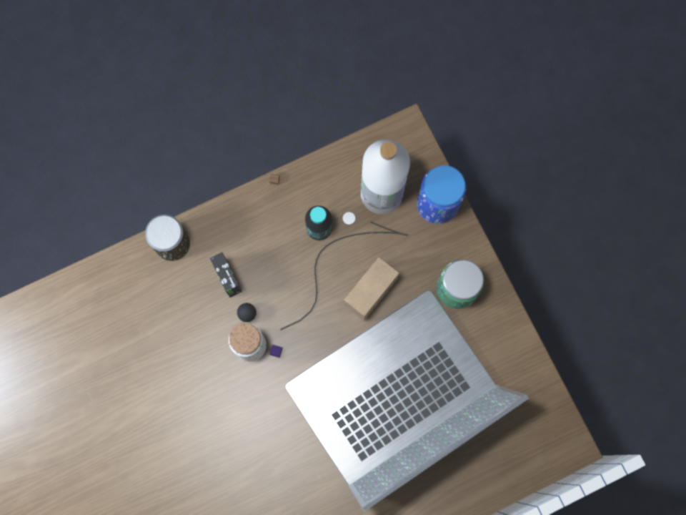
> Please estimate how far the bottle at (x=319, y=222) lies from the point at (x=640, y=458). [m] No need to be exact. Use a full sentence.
The real-world distance between the bottle at (x=319, y=222) and the point at (x=640, y=458) is approximately 0.7 m.
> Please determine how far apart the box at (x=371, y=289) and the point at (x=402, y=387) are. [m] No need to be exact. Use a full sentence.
Between the box at (x=371, y=289) and the point at (x=402, y=387), the distance is 0.2 m.
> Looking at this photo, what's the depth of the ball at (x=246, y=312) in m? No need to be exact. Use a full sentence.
The estimated depth of the ball at (x=246, y=312) from the camera is 2.1 m.
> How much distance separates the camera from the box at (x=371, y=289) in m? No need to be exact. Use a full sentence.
By my estimate, the box at (x=371, y=289) is 2.1 m from the camera.
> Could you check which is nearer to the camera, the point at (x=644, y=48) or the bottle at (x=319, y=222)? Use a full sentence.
Checking the point at (x=644, y=48) against the bottle at (x=319, y=222), the one with less depth is the bottle at (x=319, y=222).
